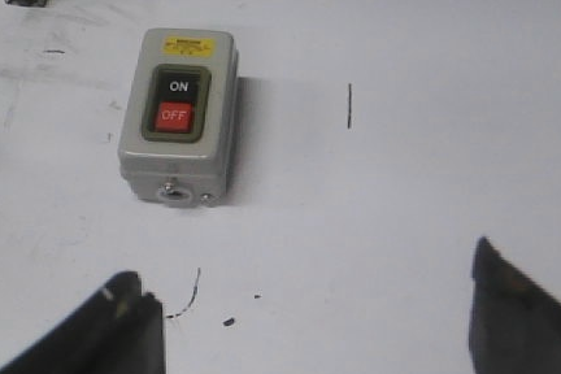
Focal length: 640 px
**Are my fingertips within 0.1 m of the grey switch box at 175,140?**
No

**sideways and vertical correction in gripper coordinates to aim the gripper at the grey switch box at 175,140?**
0.072 m to the left and 0.051 m down

